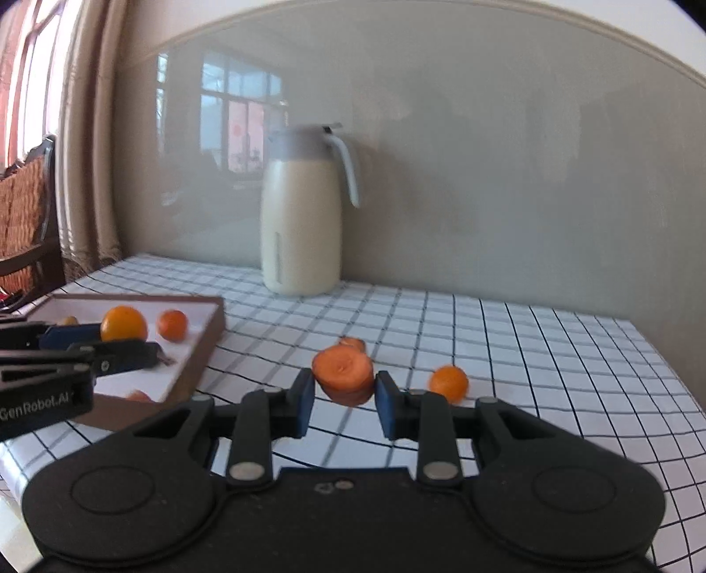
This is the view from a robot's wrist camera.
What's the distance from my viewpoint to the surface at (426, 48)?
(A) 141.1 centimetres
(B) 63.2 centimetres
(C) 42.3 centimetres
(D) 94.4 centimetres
(C) 42.3 centimetres
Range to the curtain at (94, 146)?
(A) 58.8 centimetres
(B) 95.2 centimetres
(A) 58.8 centimetres
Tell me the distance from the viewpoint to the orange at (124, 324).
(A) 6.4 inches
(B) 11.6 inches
(A) 6.4 inches
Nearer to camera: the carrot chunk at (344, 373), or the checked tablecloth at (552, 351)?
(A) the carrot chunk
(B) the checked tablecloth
(A) the carrot chunk
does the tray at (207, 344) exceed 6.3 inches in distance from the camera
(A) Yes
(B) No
(A) Yes
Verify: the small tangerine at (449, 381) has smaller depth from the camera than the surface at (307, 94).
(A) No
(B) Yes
(B) Yes
